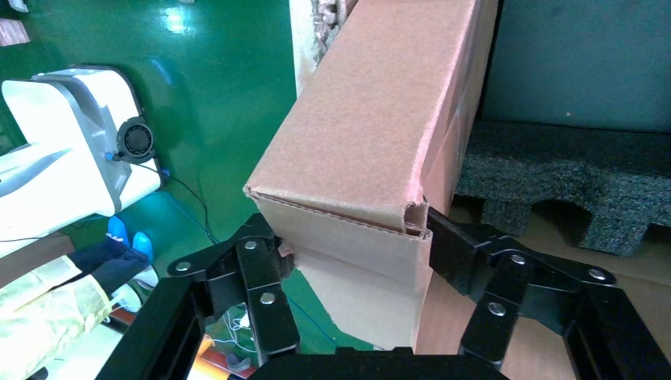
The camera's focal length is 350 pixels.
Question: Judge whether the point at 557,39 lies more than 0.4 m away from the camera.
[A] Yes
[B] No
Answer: B

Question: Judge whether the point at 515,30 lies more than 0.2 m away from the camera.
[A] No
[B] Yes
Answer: B

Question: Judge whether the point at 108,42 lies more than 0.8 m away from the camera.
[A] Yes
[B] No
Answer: B

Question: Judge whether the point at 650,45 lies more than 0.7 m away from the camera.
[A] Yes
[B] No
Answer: B

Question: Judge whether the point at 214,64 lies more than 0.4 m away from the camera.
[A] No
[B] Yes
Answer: B

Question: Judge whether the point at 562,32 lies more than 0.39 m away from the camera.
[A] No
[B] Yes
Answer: A

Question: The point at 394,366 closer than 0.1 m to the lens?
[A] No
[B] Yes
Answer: B

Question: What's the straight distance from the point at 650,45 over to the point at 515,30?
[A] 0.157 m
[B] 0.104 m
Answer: B

